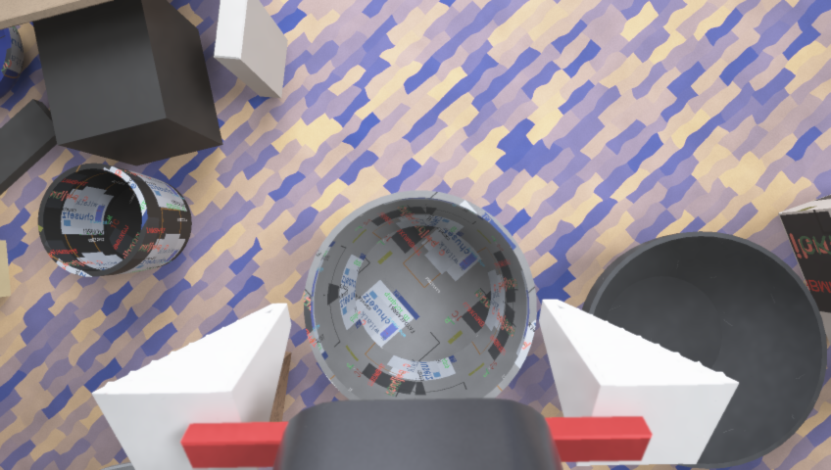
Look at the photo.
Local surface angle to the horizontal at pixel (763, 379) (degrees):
54 deg
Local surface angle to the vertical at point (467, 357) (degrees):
16 deg
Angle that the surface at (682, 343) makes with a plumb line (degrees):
90 deg
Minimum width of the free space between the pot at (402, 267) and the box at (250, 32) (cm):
10.5 cm
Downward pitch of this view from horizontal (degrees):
87 deg
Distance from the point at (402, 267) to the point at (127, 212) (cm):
19.6 cm
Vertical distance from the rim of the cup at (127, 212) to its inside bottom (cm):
4.7 cm
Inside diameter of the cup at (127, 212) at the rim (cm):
6.1 cm
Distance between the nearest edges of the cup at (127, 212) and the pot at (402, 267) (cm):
10.5 cm
